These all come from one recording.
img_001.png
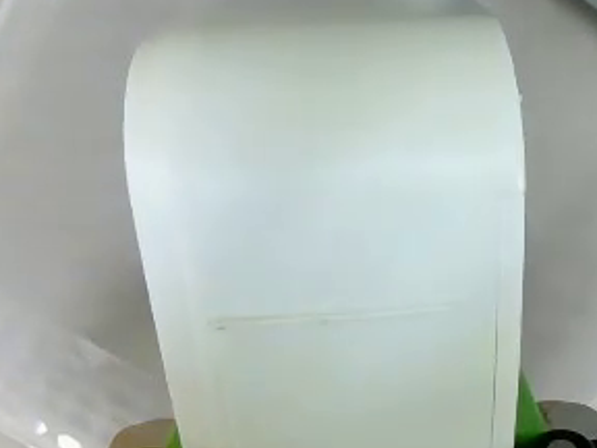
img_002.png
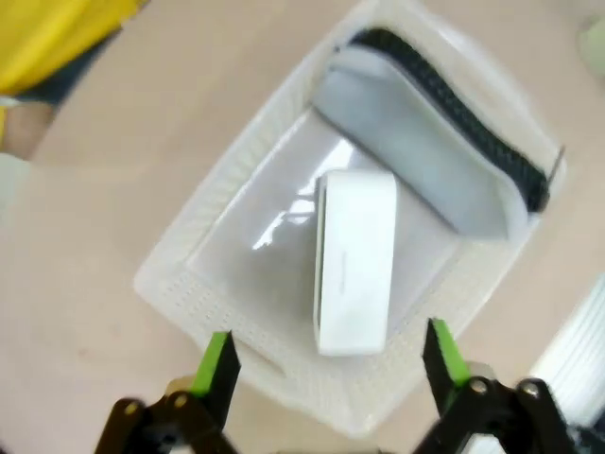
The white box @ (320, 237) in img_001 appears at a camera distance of 8.6 cm.
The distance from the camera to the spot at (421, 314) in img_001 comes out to 9.0 cm.
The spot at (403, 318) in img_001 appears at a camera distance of 9.0 cm.
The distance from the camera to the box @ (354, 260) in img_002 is 24.1 cm.
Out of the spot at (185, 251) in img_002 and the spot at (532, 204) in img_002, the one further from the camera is the spot at (185, 251) in img_002.
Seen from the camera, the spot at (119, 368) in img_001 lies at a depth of 19.3 cm.
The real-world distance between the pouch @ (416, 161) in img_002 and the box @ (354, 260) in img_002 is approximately 9.1 cm.
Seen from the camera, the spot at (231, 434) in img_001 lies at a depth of 9.8 cm.
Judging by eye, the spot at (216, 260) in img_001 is 8.7 cm from the camera.
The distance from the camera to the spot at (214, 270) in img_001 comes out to 8.8 cm.
